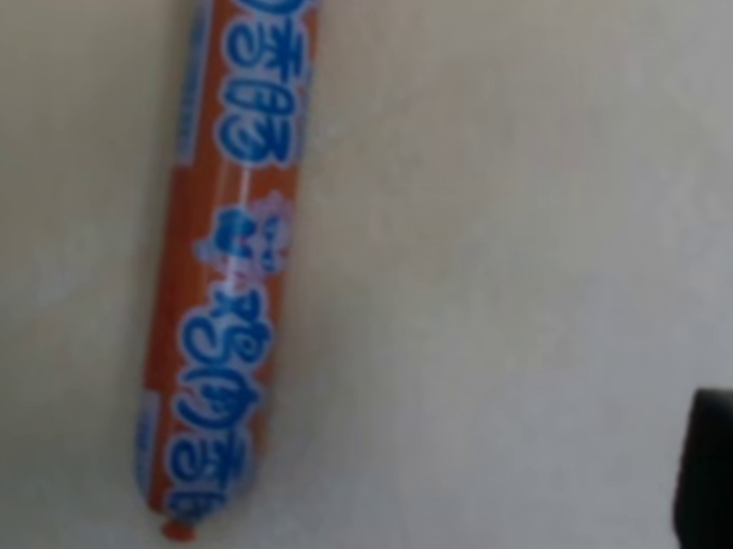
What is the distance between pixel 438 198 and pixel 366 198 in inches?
0.69

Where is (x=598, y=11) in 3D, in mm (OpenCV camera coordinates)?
(56, -64, 234)

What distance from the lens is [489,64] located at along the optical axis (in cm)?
23.4

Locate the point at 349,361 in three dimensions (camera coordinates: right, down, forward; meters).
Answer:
(-0.004, 0.021, 0.233)

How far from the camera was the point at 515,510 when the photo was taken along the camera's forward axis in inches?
9.09

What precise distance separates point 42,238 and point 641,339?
14.8cm

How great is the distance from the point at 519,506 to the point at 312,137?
0.102m

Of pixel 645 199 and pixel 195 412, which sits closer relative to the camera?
pixel 195 412

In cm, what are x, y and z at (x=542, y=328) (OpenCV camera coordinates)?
(4.2, 1.3, 23.2)

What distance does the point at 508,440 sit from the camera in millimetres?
231

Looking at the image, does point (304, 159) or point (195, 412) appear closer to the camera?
point (195, 412)

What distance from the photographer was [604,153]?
23.3 cm

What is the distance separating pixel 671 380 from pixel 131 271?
0.133m

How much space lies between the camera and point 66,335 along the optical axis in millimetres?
236

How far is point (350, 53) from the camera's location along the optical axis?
235mm

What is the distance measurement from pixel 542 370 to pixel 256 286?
0.075 metres

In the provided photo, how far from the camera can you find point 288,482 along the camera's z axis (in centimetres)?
23.3

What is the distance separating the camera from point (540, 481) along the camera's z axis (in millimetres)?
231

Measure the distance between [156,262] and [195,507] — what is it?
0.211 ft

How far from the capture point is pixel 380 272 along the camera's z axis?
23.3cm

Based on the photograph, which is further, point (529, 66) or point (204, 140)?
point (529, 66)
